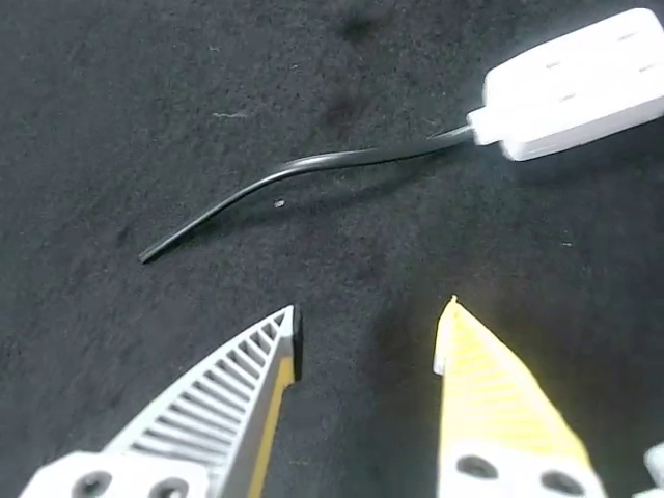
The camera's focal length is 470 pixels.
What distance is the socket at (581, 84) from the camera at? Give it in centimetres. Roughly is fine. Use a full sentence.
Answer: Relative to the camera, the socket at (581, 84) sits at a depth of 14 centimetres.
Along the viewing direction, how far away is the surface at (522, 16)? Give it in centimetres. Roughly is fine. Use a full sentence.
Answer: Looking through the camera, the surface at (522, 16) is about 17 centimetres away.
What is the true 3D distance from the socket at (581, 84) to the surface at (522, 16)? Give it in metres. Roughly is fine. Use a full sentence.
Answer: Measured point to point, the socket at (581, 84) and the surface at (522, 16) are 0.05 metres apart.
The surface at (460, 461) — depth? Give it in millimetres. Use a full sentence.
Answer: The distance from the camera to the surface at (460, 461) is 78 millimetres.
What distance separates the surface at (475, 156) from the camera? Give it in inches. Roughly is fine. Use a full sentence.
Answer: The surface at (475, 156) is at a depth of 6 inches.
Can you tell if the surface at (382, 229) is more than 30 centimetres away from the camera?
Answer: No
